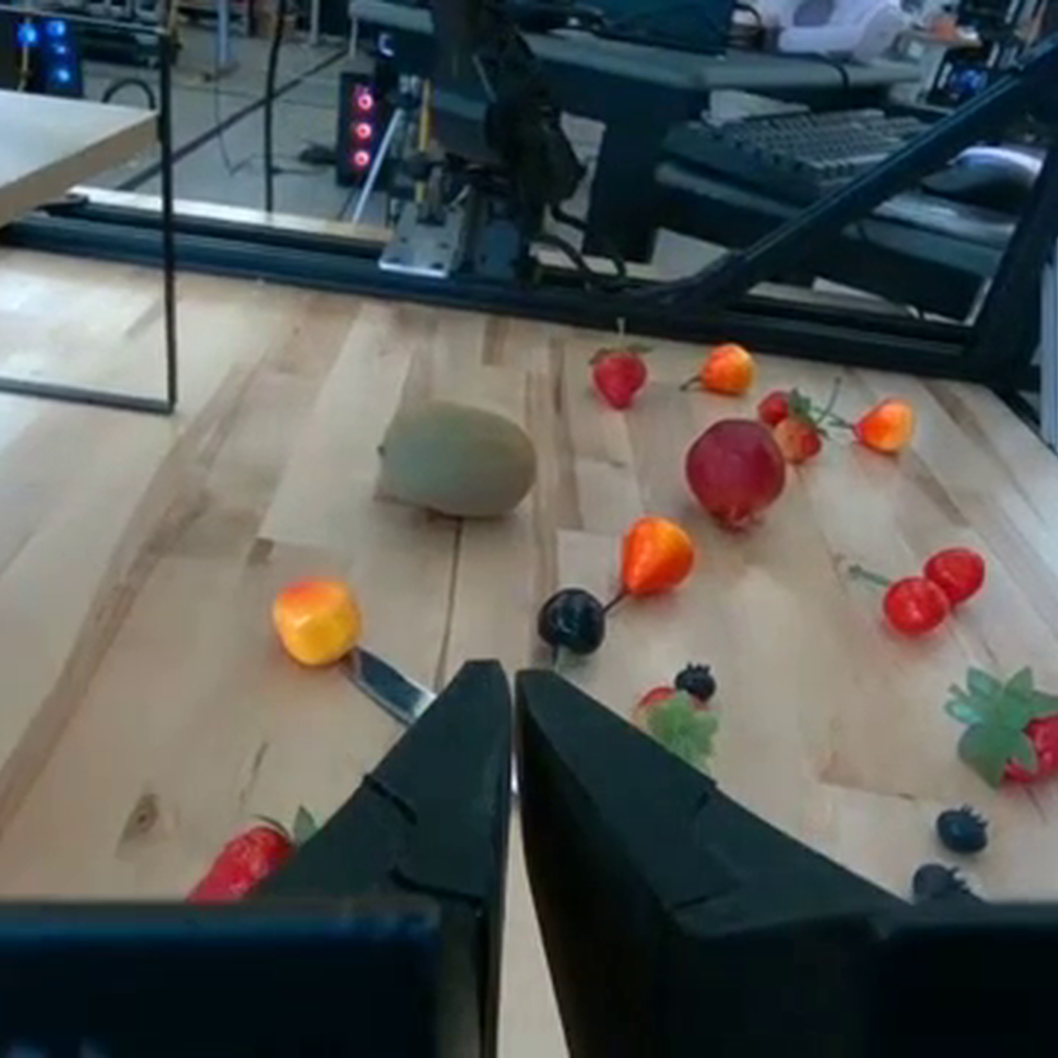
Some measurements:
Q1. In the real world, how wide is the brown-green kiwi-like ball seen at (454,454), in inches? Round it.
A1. 3 in

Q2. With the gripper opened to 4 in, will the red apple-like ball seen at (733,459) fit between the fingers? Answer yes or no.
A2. Yes

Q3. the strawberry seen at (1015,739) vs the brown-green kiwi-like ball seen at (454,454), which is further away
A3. The brown-green kiwi-like ball

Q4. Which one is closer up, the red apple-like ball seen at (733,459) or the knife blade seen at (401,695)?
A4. The knife blade

